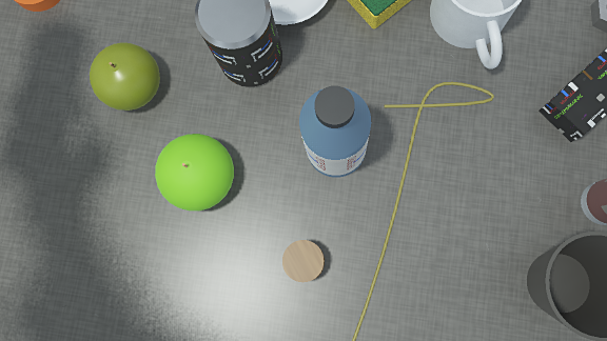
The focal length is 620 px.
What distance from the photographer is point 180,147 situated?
1.877 ft

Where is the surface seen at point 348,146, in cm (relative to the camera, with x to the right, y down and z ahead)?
(3.6, -1.9, 50.0)

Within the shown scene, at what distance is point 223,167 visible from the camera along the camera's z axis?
1.898 ft

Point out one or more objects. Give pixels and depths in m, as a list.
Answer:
- cylinder (302, 261): 0.582 m

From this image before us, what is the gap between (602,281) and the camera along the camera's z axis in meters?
0.57

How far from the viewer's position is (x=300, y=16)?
2.095 ft

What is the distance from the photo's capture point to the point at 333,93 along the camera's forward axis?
0.46 m

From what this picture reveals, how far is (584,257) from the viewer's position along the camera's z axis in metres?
0.58

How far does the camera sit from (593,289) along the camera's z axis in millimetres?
582

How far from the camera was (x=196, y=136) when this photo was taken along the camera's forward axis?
58.4cm

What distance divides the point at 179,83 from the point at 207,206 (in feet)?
0.47

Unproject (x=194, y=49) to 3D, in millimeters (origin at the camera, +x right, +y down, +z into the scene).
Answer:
(-115, -127, 654)
